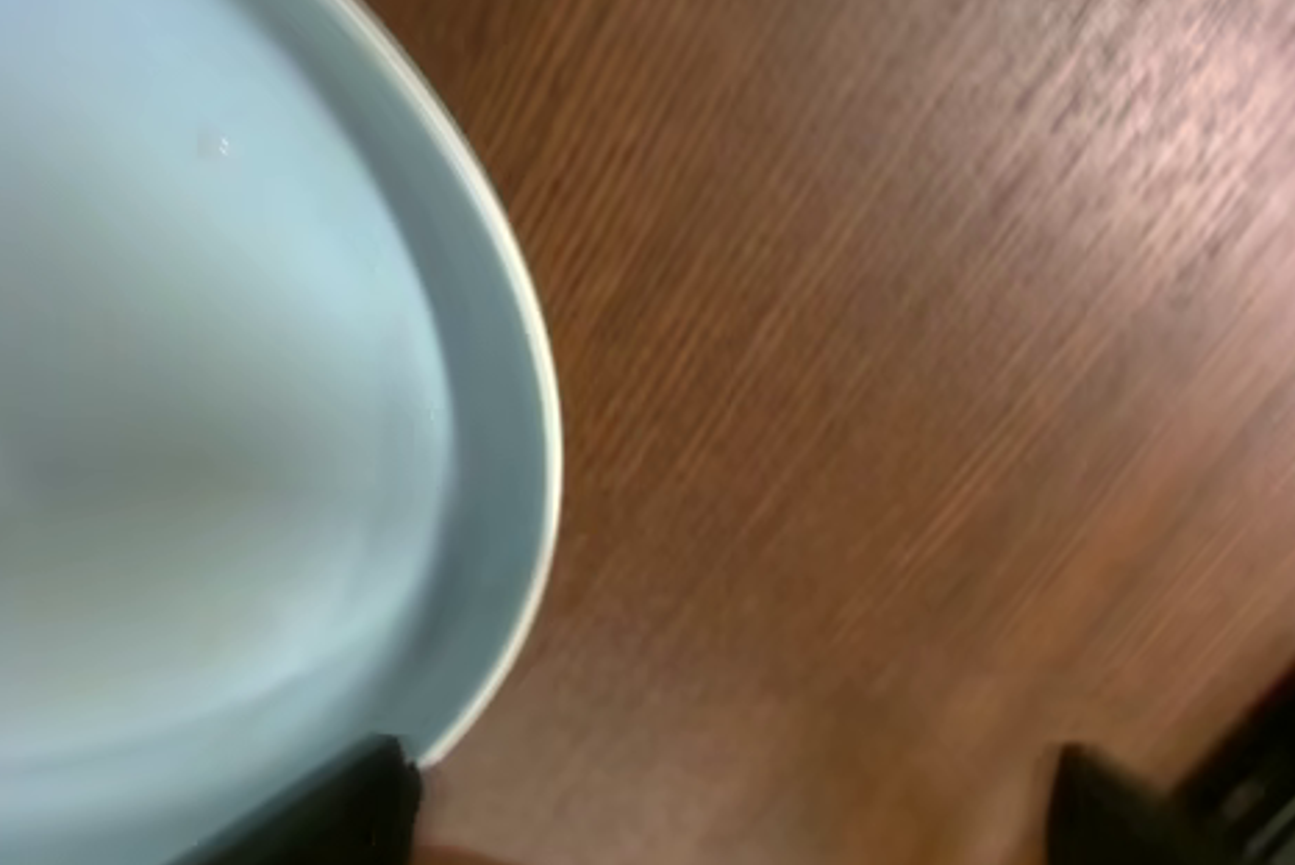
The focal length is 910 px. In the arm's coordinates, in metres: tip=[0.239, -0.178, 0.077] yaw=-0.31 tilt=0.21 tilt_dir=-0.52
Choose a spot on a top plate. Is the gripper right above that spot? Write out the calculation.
Top plate: at (120, 399)
Going straight down, the gripper lands at: (628, 427)
Error right in the picture ≈ -0.083 m
Error up in the picture ≈ 0.014 m
Picture right, in the arm's axes = (cos(yaw), sin(yaw)) = (cos(-0.31), sin(-0.31)) = (0.952, -0.305)
Picture up, in the arm's axes = (-sin(yaw), cos(yaw)) = (0.305, 0.952)
Move = error right × picture right + error up × picture up = -0.083 × (0.952, -0.305) + 0.014 × (0.305, 0.952) = (-0.075, 0.039) m
Goal = tip + move = (0.239, -0.178) + (-0.075, 0.039) = (0.164, -0.139) m
Distance to move = √((-0.075)² + 0.039²) = 0.085 m
Lined up (within 0.02 m)? 0.085 ≥ 0.02, so no
